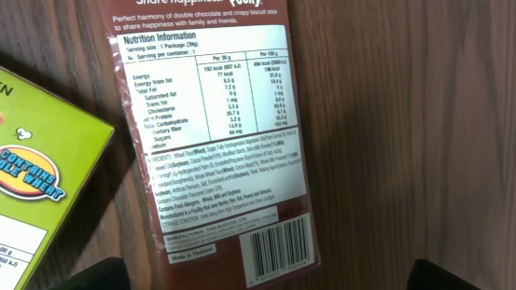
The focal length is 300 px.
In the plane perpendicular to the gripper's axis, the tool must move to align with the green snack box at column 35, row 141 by 8.1 centimetres left and 3.4 centimetres up.
